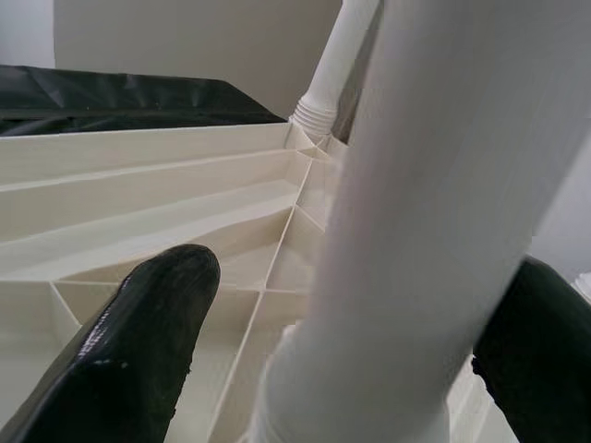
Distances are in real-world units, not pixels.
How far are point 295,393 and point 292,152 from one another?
1.080ft

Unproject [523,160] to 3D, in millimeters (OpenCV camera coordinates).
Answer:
(35, -9, 57)

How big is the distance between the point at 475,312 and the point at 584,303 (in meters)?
0.02

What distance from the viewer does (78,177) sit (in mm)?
247

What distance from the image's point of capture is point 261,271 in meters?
0.25

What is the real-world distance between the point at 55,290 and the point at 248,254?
0.393ft

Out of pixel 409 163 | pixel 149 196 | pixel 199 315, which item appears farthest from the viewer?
pixel 149 196

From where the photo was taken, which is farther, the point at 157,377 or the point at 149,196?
the point at 149,196

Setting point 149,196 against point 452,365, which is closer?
point 452,365

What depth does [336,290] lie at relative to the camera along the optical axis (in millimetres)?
66

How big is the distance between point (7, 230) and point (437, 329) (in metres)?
0.23

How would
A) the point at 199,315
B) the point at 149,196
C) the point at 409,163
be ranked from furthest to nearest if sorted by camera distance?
the point at 149,196, the point at 199,315, the point at 409,163

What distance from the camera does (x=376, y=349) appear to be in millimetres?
66

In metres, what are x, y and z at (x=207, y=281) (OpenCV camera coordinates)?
(-0.021, 0.015, 0.088)

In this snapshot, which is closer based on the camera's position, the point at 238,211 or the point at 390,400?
the point at 390,400

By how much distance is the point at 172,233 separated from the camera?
25.4cm

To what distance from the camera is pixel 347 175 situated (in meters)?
0.07

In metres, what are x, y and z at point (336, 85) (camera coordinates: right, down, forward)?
(0.045, -0.145, 0.409)

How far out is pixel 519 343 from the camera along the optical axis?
2.67 inches

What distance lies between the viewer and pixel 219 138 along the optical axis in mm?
355

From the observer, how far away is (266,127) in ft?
1.32

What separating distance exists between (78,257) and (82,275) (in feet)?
0.08
